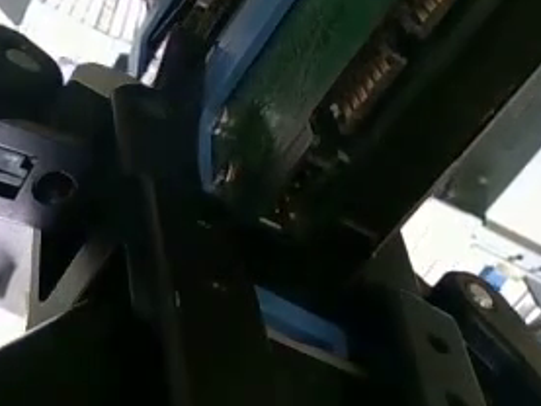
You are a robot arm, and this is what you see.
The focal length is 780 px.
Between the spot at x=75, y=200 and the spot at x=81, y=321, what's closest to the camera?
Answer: spot at x=81, y=321
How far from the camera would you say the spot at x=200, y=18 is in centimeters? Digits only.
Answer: 15.1
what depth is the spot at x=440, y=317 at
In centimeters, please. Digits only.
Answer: 10.8
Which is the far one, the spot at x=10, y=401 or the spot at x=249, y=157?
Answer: spot at x=249, y=157
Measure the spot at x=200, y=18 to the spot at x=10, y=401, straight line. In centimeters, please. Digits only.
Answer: 9.8
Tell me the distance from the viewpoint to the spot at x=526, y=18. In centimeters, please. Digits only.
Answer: 9.4
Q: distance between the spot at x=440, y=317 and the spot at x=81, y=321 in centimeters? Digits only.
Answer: 4.9
